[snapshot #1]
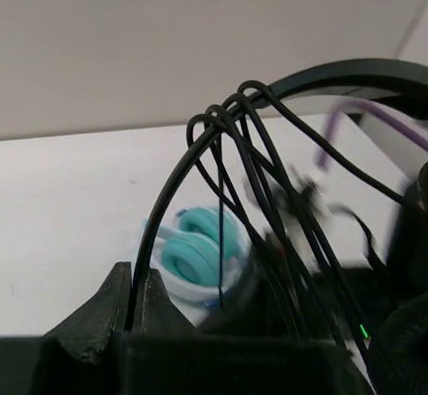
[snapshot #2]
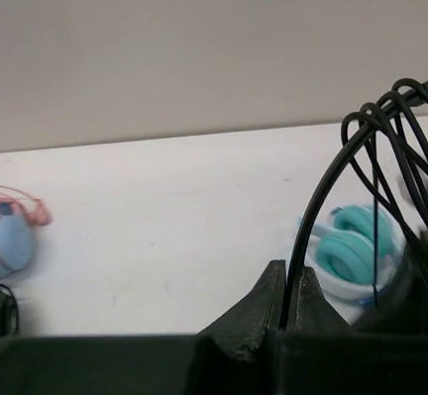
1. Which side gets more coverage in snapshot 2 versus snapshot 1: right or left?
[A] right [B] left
[B] left
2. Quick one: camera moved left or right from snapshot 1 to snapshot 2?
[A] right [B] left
[B] left
